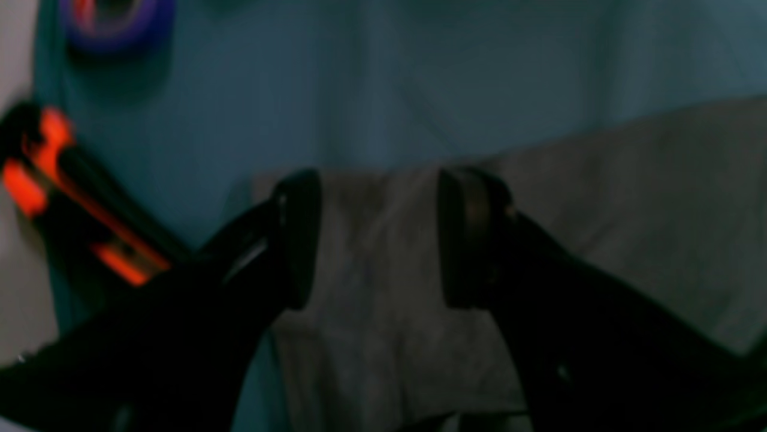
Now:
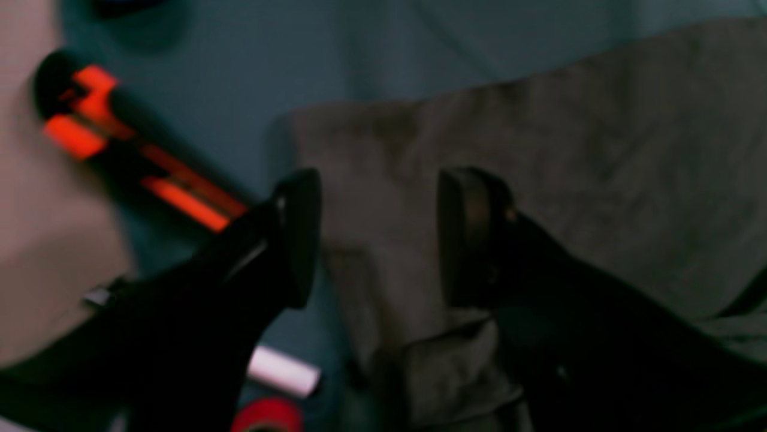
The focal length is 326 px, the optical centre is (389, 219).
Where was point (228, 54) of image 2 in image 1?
[194, 119]
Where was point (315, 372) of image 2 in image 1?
out of view
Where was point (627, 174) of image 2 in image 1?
[597, 259]
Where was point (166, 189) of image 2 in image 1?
[108, 255]
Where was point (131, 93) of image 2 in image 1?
[90, 148]
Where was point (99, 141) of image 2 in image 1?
[45, 196]
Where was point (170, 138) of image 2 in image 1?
[120, 198]
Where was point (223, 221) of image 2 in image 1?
hidden
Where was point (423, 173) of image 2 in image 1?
[387, 248]
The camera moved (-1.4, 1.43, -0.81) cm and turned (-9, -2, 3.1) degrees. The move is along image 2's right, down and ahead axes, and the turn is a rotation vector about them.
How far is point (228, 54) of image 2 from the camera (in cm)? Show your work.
Match in image 1: (194, 119)
Lens distortion: small
Without the rotation = (194, 119) rotated by (9, 2, -3.1) degrees = (191, 74)
Disparity in x = 191 - 228 = -37 px
Pixels from centre = 191 - 389 = -198 px
Depth = (focal length × move right - pixels from centre × move ahead) / disparity = (326 × (-1.4) - (-198) × (-0.81)) / (-37) = (-456.4 - 160.38) / (-37) = -616.78 / (-37) = 16.7 cm
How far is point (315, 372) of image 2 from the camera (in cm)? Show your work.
Match in image 1: out of view, so can't triangulate
Estimated depth ≈ 21.4 cm
